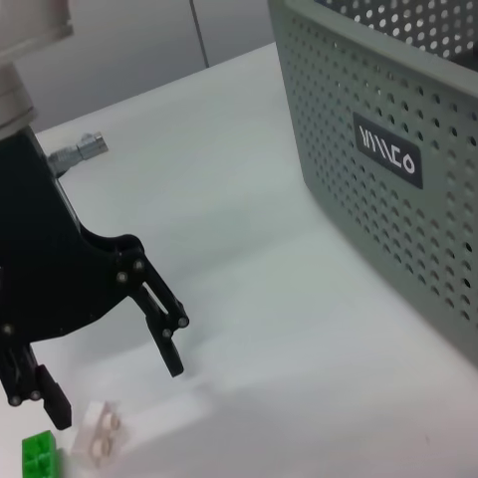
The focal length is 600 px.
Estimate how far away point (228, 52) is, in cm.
79.0
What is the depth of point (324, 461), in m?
0.290
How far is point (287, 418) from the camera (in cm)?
31.3
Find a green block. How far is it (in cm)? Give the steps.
Location: (39, 447)
Edges: (22, 454), (57, 454)
Size in the image = 57 - 22 = 35 px
Physical size ≈ 1.9 cm
Distance = focal length · physical size / size in the image = 600 · 1.9 / 35 = 32.6 cm
